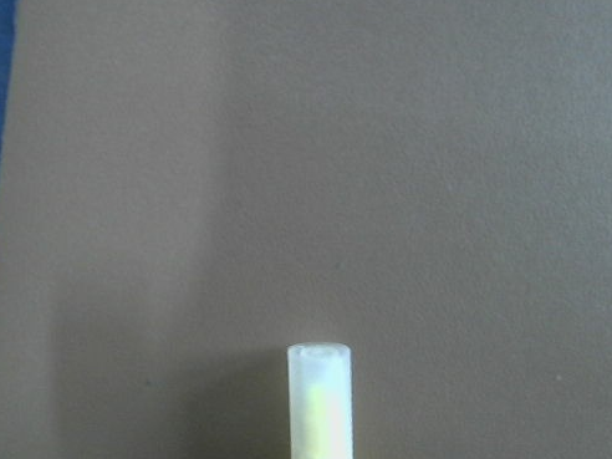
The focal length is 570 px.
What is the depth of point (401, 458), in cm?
15.2
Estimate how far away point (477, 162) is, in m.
0.15
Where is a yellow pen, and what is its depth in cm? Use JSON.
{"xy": [321, 434], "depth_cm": 14.2}
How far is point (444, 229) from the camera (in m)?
0.15
